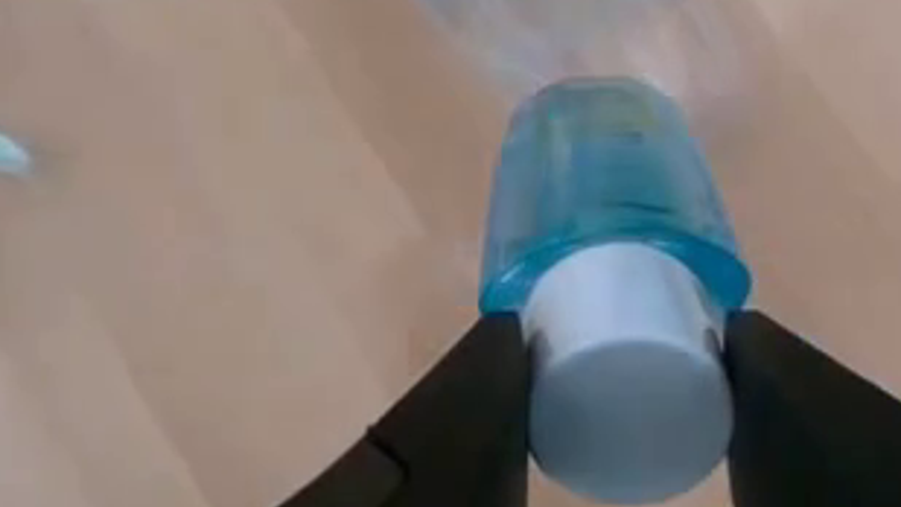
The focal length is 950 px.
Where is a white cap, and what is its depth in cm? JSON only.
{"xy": [628, 403], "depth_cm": 9.4}
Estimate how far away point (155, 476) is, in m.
0.379
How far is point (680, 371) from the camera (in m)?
0.093
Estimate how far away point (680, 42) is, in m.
0.329
